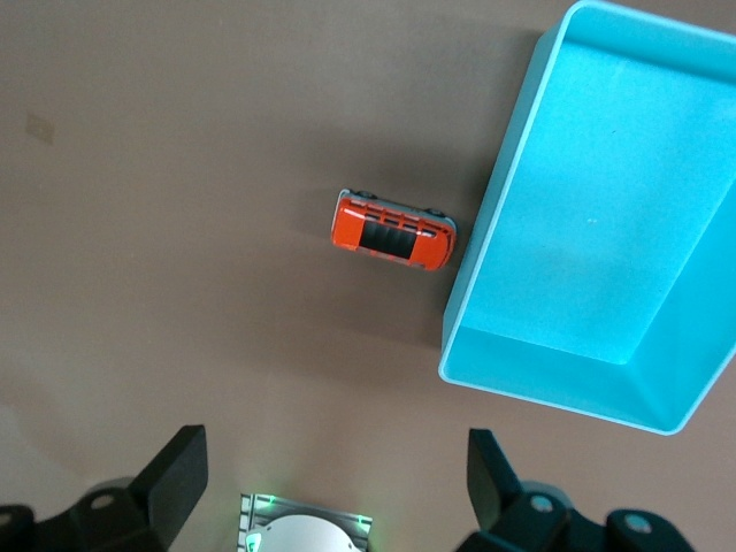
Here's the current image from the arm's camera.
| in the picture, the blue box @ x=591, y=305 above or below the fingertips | above |
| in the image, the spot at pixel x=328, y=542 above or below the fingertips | below |
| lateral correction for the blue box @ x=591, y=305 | right |
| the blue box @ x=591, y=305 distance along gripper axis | 32 cm |
